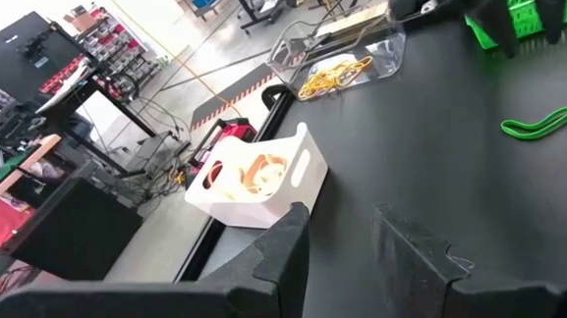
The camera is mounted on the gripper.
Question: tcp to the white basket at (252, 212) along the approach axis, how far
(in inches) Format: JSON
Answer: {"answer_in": 11.1}

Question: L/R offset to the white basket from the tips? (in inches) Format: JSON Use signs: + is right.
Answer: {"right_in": -3.6}

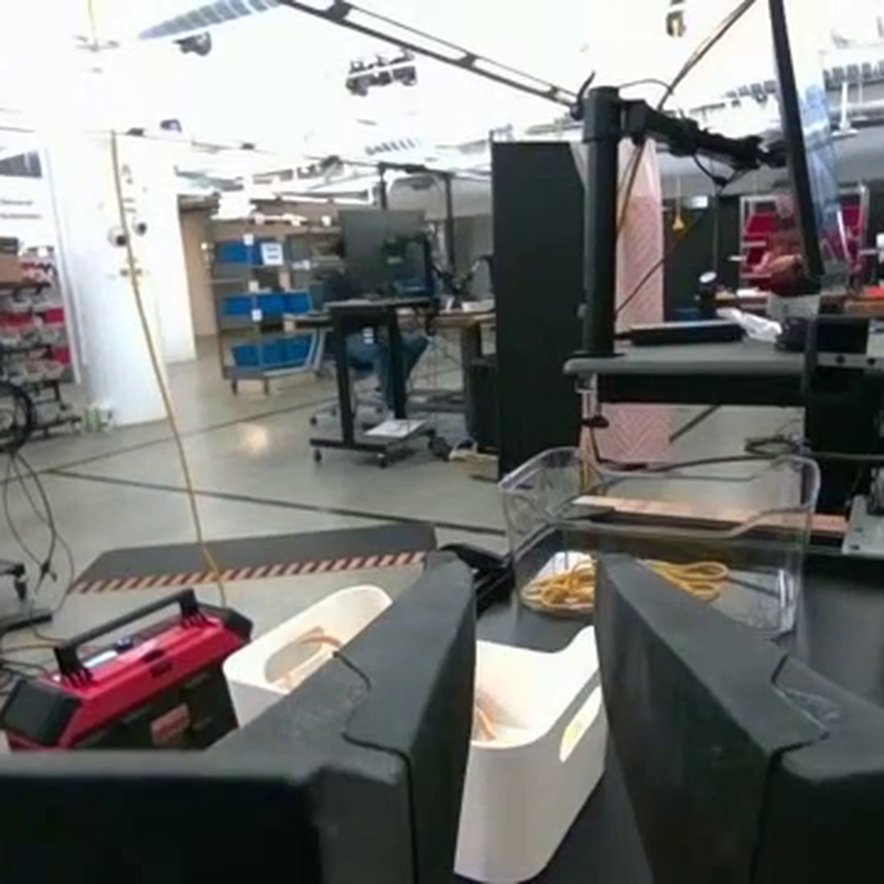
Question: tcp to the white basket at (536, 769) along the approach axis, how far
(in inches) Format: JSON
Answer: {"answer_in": 7.6}

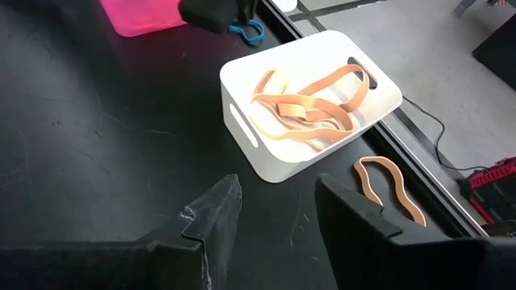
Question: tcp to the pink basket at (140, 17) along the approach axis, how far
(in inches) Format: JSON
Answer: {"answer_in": 13.7}

